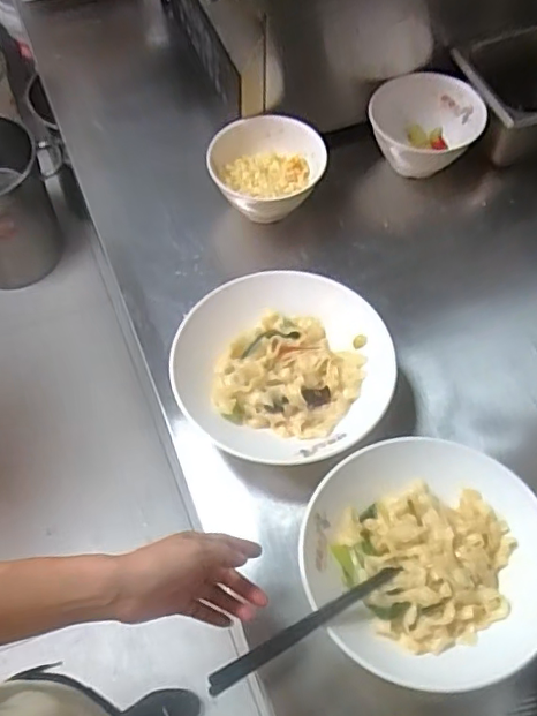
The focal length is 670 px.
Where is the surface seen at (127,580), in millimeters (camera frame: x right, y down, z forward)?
(-105, 168, 471)

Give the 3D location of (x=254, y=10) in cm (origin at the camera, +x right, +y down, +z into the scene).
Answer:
(-1.9, -38.1, 81.7)

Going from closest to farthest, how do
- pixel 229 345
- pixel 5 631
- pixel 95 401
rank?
pixel 5 631 < pixel 229 345 < pixel 95 401

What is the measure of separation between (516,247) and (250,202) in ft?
1.170

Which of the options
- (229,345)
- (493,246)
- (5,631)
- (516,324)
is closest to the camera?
(5,631)

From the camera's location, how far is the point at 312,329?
756 millimetres

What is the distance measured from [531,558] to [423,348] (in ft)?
0.955

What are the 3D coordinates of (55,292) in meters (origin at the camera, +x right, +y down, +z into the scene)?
(-0.584, -0.164, 1.835)

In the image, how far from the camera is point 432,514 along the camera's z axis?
2.021 ft

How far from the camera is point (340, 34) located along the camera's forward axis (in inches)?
34.32

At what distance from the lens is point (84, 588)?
0.458 m

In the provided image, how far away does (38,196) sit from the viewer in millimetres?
1830

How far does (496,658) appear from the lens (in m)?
0.551

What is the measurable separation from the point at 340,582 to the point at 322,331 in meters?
0.283

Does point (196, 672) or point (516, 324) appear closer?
point (516, 324)

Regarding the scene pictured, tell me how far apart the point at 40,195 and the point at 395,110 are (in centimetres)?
117.1

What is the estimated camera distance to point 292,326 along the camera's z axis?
760 millimetres

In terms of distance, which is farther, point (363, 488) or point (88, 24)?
point (88, 24)

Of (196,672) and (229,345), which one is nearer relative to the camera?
(229,345)

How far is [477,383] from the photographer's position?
2.560 feet

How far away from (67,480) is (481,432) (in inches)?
44.17

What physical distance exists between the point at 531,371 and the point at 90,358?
1.205 m

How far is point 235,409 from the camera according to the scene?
0.701m
